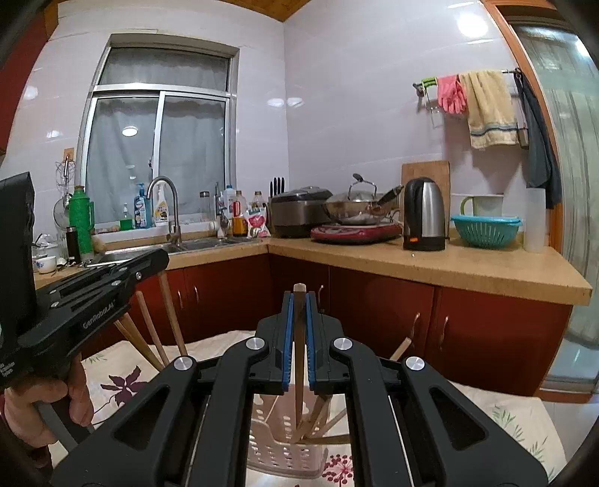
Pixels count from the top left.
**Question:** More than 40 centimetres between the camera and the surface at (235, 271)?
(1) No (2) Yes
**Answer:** 2

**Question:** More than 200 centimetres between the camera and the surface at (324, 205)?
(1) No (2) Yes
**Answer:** 1

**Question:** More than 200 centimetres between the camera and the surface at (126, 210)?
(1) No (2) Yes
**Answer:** 1

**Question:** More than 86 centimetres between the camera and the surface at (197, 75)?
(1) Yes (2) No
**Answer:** 1

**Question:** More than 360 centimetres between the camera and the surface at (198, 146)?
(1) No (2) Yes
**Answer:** 1

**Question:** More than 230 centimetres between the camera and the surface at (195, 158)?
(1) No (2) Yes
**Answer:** 1

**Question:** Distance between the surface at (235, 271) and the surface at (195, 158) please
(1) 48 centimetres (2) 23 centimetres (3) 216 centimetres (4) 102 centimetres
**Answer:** 4

